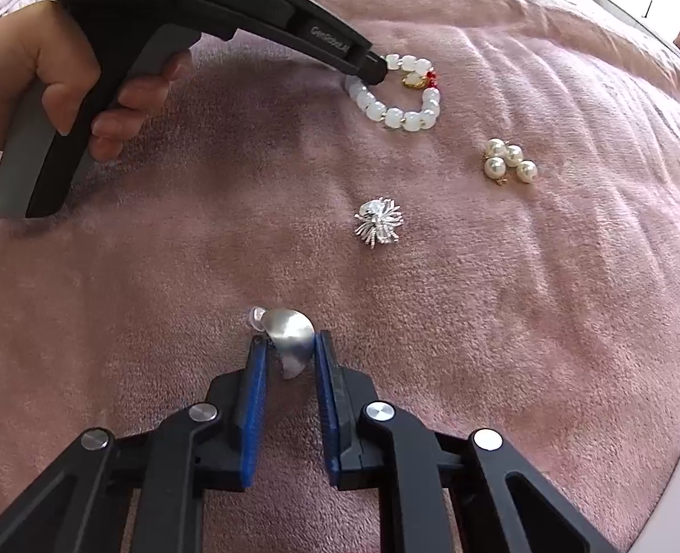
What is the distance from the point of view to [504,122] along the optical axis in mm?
183

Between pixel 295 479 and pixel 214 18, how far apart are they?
6.14 inches

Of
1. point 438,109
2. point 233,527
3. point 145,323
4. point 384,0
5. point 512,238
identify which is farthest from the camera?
point 384,0

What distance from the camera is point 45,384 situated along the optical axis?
0.108m

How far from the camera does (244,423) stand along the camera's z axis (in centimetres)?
7.3

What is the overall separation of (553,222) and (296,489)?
169 millimetres

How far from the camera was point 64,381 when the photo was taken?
0.363 ft

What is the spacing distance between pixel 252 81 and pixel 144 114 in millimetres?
70

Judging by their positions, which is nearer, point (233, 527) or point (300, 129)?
point (233, 527)

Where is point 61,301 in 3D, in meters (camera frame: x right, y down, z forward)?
(-0.123, 0.013, 0.122)

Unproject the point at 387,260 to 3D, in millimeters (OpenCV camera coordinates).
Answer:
(19, -6, 144)

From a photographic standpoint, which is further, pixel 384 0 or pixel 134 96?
pixel 384 0

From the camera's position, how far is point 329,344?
11.0 cm

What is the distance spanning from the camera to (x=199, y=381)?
0.119 metres

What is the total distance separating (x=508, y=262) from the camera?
0.487 ft

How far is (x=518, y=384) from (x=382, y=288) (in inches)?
2.80

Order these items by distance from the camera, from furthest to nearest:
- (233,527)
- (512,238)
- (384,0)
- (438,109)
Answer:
(384,0) > (438,109) > (512,238) > (233,527)

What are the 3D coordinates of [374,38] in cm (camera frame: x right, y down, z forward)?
(3.0, -16.4, 20.7)

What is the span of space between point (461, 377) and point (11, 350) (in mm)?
198

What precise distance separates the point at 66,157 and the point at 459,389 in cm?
18.6

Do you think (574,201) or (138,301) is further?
(574,201)

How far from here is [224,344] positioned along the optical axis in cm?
12.6

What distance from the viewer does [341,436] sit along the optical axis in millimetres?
73
